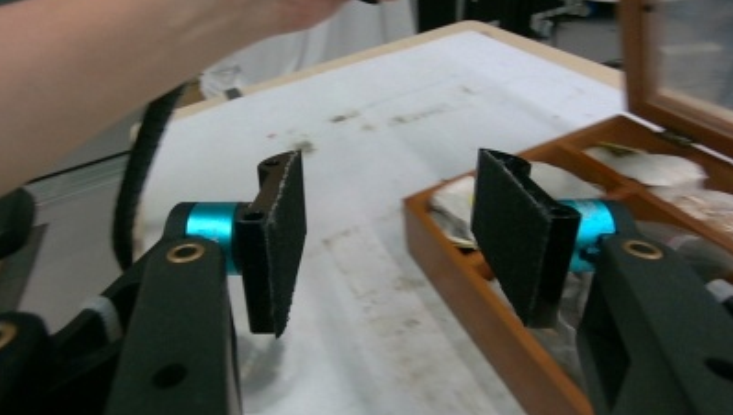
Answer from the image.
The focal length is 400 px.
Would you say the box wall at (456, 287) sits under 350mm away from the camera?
Yes.
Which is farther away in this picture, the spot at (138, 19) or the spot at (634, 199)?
spot at (634, 199)
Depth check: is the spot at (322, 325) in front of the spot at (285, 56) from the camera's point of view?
Yes.
